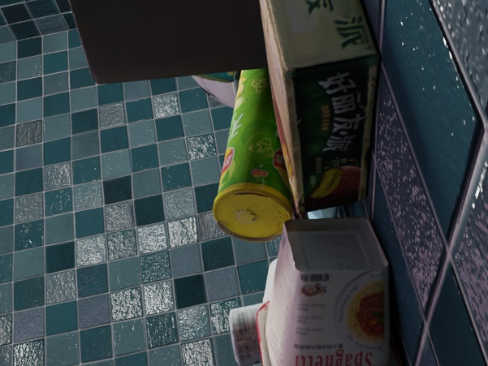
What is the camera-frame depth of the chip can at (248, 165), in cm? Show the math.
Opposite edges: (253, 69), (252, 241)
Real size across the view ≈ 17.0 cm
Size in pixels = sqrt((253 - 252)^2 + (241 - 69)^2) = 172 px
Focal length ≈ 750 px
Distance from the camera = focal length * real size / size in pixels = 750 * 17.0 / 172 = 74.1 cm
